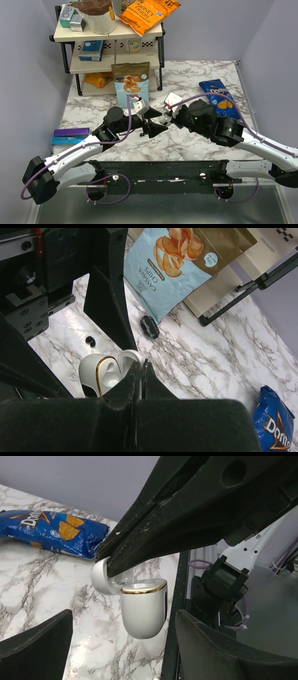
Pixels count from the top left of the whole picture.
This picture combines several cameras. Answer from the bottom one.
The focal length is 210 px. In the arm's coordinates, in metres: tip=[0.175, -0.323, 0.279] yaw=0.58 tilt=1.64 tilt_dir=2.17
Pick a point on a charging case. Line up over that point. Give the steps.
Charging case: pixel (143, 610)
Spot straight below the gripper: (124, 615)
Offset right in the picture ≈ 0.005 m
Offset up in the picture ≈ -0.023 m (measured in the arm's xy plane; from this camera angle, the point appears above the landing spot)
Picture right, in the arm's axes = (cos(yaw), sin(yaw)) = (cos(0.58), sin(0.58)) = (0.836, 0.548)
Picture up, in the arm's axes = (-sin(yaw), cos(yaw)) = (-0.548, 0.836)
Move = offset right × picture right + offset up × picture up = 0.005 × (0.836, 0.548) + (-0.023) × (-0.548, 0.836) = (0.017, -0.016) m
Goal = tip + move = (0.175, -0.323) + (0.017, -0.016) = (0.192, -0.339) m
Length of the move = √(0.017² + (-0.016)²) = 0.023 m
Lined up before moving (within 0.02 m)? 0.023 ≥ 0.02, so no
